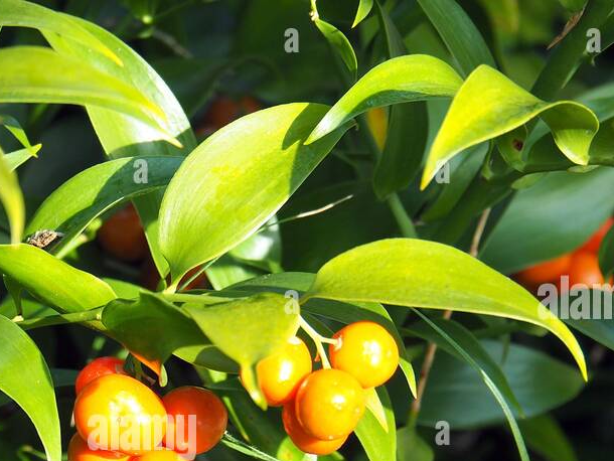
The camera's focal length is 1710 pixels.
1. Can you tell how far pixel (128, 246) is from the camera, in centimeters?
31.0 centimeters.
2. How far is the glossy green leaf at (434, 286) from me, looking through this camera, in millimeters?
217 millimeters.
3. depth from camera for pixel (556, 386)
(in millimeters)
324 millimeters.
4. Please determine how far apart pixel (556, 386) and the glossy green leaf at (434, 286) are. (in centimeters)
11.5 centimeters.
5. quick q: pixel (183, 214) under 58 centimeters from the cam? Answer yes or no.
Yes.
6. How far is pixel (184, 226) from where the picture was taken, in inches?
9.2 inches.
